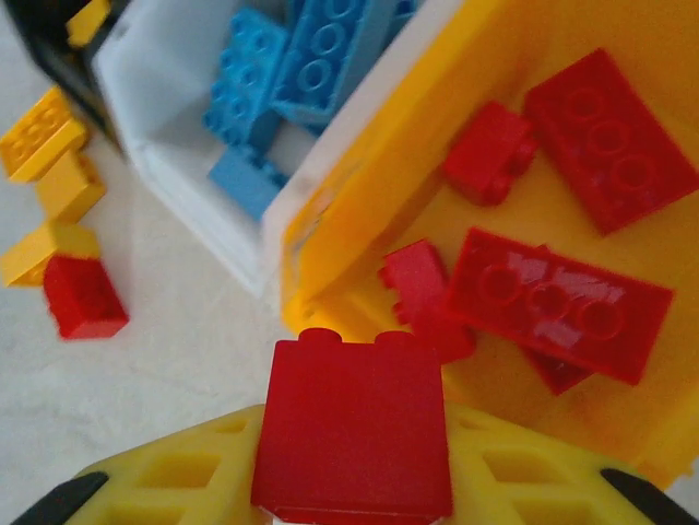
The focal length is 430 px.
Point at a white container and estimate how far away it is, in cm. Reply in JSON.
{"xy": [156, 65], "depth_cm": 19.0}
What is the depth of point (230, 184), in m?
0.203
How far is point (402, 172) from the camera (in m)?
0.153
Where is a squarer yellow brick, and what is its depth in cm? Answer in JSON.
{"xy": [47, 131], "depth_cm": 27.1}
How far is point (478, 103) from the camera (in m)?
0.159
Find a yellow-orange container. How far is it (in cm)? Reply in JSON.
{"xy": [500, 46], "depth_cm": 14.0}
